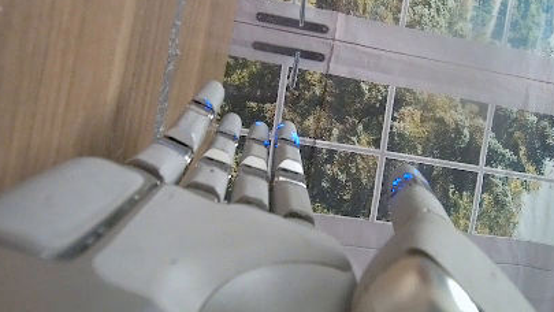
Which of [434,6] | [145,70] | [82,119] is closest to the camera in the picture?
[82,119]

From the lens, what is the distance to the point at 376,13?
507mm

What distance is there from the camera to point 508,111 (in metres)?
0.52

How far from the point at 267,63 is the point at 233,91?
0.243 feet

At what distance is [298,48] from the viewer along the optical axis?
0.52m

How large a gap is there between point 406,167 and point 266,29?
0.34 m

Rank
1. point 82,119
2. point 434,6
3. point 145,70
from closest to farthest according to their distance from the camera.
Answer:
point 82,119, point 145,70, point 434,6

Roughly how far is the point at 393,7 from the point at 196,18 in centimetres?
36.0

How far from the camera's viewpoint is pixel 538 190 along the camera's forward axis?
21.34 inches

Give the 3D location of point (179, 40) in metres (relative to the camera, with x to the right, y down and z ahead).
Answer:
(-0.090, -0.101, 0.289)

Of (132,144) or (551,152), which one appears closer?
(132,144)

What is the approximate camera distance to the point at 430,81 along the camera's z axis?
521 millimetres

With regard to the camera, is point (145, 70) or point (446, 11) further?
point (446, 11)

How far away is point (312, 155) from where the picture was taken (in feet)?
1.80

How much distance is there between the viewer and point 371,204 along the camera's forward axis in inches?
22.01

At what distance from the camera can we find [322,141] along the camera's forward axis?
544 millimetres

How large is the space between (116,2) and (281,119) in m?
0.37

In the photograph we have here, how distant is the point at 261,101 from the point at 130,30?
1.126 feet

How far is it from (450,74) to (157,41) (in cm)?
49.2

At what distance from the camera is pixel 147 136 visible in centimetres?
26.7

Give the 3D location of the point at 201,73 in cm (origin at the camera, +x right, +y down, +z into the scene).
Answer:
(-9.3, -9.7, 38.7)

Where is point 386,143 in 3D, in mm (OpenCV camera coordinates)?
(200, -23, 541)

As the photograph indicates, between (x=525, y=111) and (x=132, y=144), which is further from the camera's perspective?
(x=525, y=111)
